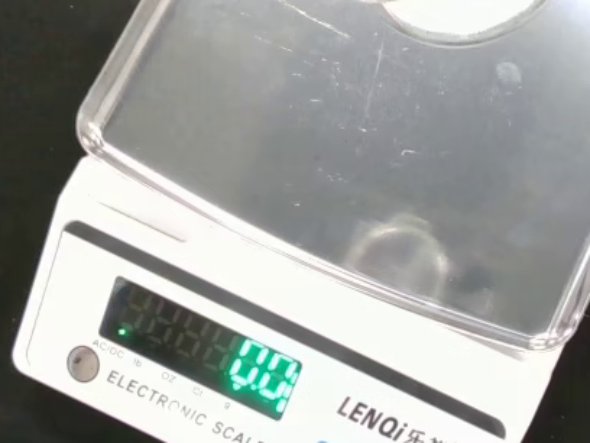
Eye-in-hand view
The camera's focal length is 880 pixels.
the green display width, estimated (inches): 1.0
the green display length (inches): 3.0
